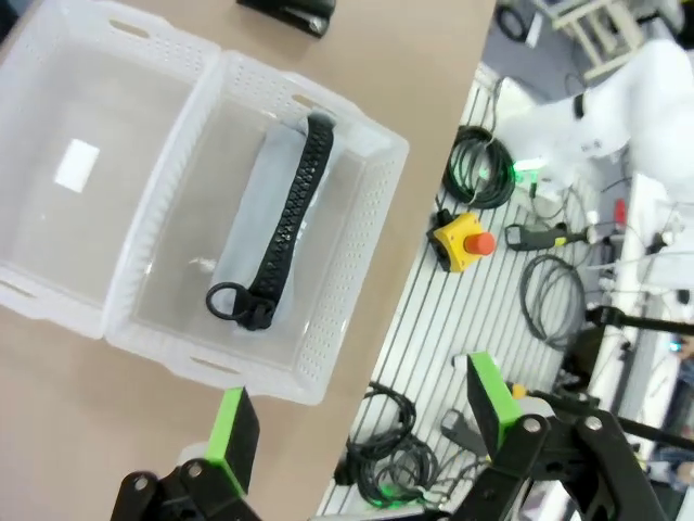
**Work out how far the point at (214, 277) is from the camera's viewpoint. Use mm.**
396 millimeters

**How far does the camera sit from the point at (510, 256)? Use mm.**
734 millimeters

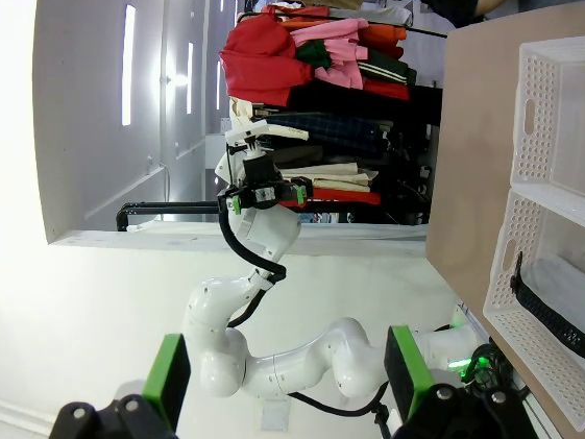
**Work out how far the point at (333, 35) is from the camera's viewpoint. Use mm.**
1599 millimeters

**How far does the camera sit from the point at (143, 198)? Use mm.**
3388 millimeters

